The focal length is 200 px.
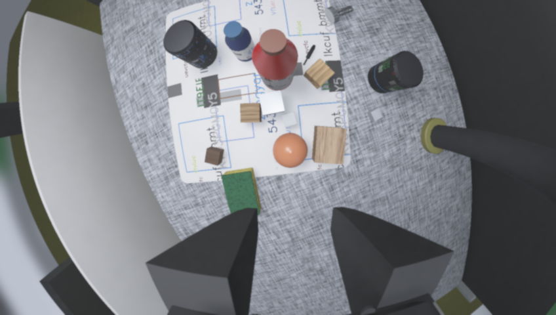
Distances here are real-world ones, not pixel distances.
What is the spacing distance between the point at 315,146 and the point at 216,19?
0.36m

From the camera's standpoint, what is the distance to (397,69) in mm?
268

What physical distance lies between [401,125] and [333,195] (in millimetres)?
230

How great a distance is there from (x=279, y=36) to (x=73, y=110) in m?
0.61

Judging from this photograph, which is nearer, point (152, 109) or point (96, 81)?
point (152, 109)

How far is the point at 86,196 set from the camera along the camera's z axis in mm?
342

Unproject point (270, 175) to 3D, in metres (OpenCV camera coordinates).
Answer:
(-0.016, 0.039, 0.432)

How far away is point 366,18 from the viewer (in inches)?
14.09

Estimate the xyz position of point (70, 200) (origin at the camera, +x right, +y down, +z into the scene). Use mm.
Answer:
(-490, 101, 289)

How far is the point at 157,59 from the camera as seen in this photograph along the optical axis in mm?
386

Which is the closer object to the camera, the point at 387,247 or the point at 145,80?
the point at 387,247

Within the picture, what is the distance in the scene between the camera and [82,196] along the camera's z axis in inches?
12.95

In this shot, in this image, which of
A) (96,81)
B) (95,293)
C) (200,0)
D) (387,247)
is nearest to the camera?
(387,247)

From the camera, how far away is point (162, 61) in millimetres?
387

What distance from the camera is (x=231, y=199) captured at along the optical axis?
1.337 feet

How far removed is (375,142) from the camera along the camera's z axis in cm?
41.4

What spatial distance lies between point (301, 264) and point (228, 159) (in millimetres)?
326
